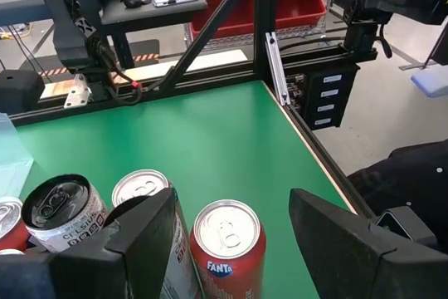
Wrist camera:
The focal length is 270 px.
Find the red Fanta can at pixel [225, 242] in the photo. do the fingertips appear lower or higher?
Higher.

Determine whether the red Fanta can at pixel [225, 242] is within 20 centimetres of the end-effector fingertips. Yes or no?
Yes.

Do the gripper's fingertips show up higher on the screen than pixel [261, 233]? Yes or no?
Yes.

